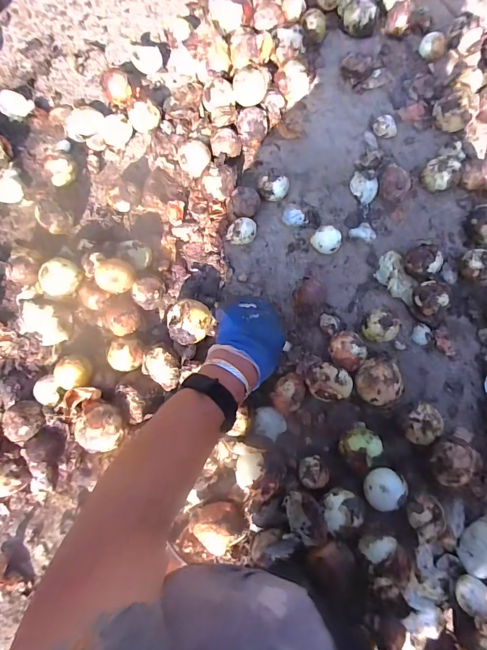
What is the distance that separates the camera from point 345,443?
20.37 inches

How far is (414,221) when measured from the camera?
2.129 ft

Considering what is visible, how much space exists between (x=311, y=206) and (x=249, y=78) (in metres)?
0.249

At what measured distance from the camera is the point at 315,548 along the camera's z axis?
1.564ft

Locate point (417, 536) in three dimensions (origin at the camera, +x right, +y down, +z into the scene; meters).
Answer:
(0.257, 0.312, 0.516)

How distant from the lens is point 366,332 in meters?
0.558

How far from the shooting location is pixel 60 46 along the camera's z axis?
687mm

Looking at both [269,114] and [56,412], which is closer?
[56,412]

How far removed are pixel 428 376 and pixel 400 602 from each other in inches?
12.98

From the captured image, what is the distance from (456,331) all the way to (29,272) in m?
0.703

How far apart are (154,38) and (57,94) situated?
22.9 centimetres

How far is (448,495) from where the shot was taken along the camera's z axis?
538 millimetres

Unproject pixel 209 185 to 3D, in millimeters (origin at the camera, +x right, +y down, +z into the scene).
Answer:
(-58, -234, 588)

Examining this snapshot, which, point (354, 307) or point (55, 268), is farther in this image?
point (354, 307)

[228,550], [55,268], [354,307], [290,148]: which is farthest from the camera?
[290,148]

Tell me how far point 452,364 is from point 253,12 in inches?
30.06

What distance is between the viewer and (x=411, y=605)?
494 millimetres

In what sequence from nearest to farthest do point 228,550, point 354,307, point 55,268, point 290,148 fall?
point 228,550 → point 55,268 → point 354,307 → point 290,148

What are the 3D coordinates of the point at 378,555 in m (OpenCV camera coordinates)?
(0.185, 0.316, 0.479)

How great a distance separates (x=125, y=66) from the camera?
68.4 centimetres

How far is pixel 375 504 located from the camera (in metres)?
0.495

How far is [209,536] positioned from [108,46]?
2.933 feet

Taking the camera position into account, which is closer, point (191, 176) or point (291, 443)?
point (291, 443)
